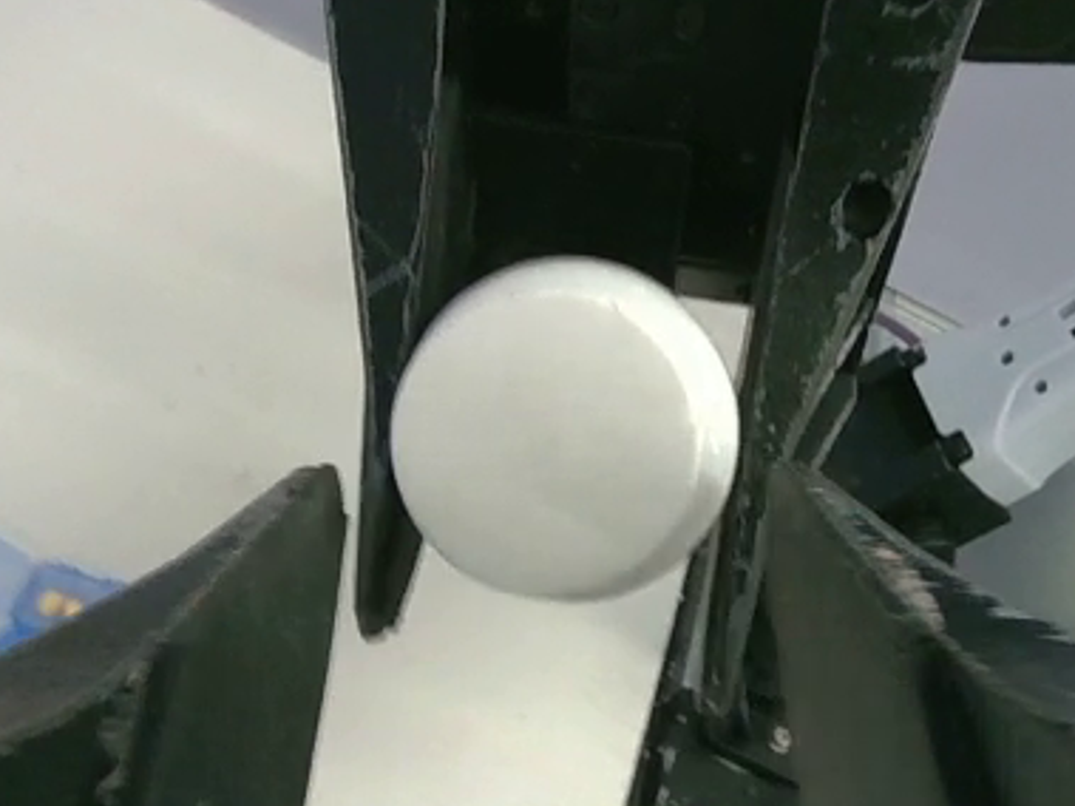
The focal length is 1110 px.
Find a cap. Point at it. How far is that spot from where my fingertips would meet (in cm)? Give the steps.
Where the fingertips would meet: at (549, 485), depth ≈ 14.9 cm
Cap: at (565, 424), depth ≈ 13.5 cm
Ahead = object depth − fingertip depth = 13.5 − 14.9 = -1.4 cm
Right of the fingertips ≈ 0.2 cm
Down from the fingertips ≈ -0.9 cm
Distance = √(ahead² + right² + down²) = √((-1.4)² + 0.2² + (-0.9)²) = 1.7 cm
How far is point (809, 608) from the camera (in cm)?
11.4
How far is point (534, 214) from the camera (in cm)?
20.5
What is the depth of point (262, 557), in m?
0.11
